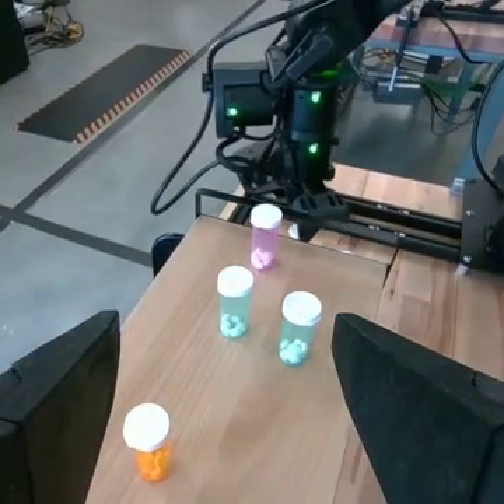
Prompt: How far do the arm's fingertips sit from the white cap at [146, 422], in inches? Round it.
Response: 7 in

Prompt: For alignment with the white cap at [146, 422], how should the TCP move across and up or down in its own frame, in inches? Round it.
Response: 2 in to the left, 5 in down

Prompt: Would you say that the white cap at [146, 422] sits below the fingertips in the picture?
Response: yes

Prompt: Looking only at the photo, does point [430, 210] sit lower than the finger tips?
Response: no

